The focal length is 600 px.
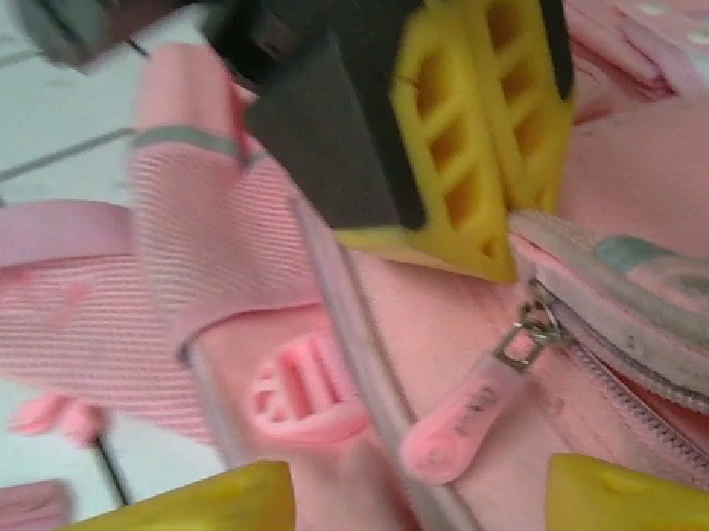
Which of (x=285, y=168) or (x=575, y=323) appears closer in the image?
(x=575, y=323)

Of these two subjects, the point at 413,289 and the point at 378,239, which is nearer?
the point at 378,239

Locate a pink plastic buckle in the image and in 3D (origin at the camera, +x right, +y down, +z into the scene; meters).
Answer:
[297,402], at (-0.015, 0.036, 0.159)

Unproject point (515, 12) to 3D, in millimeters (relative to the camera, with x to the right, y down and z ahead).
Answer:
(30, -47, 110)

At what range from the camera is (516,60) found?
0.112 meters

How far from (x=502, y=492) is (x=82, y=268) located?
0.179m

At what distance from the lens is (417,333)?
14.0 cm

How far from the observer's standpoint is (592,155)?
6.80 inches

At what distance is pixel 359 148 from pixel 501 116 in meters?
0.030

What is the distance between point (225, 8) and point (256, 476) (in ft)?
0.279

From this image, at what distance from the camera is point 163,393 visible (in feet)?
0.678

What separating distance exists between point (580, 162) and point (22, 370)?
0.653 ft

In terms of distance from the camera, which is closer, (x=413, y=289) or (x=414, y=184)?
(x=414, y=184)

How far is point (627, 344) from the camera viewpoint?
9.7cm

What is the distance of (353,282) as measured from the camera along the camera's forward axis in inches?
5.90

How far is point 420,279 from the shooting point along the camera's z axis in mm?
145

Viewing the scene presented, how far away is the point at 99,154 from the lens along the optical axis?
304 millimetres

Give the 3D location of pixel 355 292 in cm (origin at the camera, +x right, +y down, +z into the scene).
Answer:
(0.0, 0.7, 14.9)
